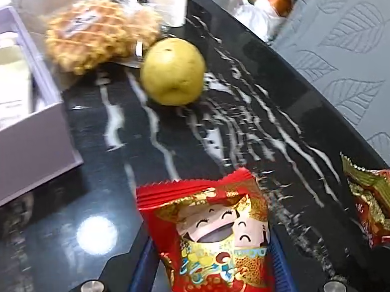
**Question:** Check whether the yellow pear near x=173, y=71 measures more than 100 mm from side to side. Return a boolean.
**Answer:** False

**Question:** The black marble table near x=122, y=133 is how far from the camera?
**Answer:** 23.5 cm

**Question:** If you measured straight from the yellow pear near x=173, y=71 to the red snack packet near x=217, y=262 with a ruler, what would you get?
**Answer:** 16.4 cm

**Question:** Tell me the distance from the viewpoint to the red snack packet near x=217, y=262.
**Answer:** 9.7 cm

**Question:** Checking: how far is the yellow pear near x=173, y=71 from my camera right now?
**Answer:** 22.5 cm

